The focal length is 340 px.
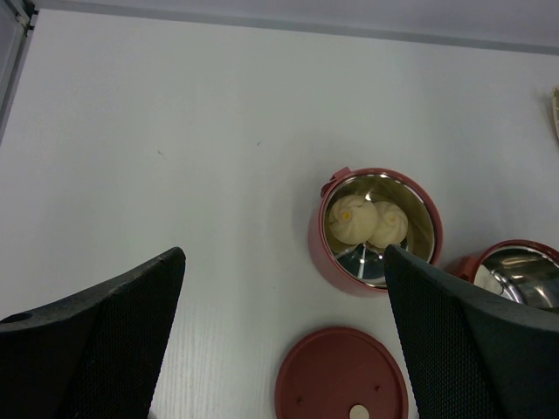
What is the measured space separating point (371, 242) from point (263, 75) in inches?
11.42

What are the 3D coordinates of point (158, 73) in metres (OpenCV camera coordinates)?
(-0.181, -0.196, 0.488)

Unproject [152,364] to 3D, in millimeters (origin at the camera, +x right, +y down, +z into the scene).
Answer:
(-44, 52, 114)

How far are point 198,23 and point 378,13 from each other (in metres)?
0.289

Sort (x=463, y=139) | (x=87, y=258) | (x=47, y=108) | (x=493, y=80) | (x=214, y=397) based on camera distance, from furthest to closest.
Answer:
(x=493, y=80) → (x=463, y=139) → (x=47, y=108) → (x=87, y=258) → (x=214, y=397)

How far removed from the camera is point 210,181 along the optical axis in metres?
0.443

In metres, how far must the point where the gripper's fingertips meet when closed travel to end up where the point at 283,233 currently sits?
0.282

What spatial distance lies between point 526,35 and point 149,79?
2.087 ft

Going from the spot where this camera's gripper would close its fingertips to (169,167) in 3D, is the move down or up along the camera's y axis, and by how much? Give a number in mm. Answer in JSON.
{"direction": "up", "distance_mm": 75}

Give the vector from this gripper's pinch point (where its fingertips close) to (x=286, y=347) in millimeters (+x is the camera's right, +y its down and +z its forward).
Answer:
(4, 138, 238)

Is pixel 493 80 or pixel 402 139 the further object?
pixel 493 80

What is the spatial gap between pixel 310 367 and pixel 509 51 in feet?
2.035

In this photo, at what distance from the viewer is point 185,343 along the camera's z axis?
1.237ft

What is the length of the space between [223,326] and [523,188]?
0.459 meters

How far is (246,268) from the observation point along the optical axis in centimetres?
41.1

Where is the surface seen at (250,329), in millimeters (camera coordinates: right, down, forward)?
(-39, 136, 389)

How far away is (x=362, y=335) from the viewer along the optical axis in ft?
1.281

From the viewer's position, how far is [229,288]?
0.401 meters

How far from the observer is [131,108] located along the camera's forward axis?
0.465 metres

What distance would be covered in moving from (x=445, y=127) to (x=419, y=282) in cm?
47.4

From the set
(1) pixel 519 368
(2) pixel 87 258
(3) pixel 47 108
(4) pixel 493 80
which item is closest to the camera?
(1) pixel 519 368

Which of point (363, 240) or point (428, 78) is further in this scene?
point (428, 78)

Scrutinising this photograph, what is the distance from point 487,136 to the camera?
1.690 ft

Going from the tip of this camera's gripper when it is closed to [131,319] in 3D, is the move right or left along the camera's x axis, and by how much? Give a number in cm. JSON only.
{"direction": "left", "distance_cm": 4.3}

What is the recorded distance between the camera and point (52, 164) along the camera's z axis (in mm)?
428

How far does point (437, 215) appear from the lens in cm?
39.1
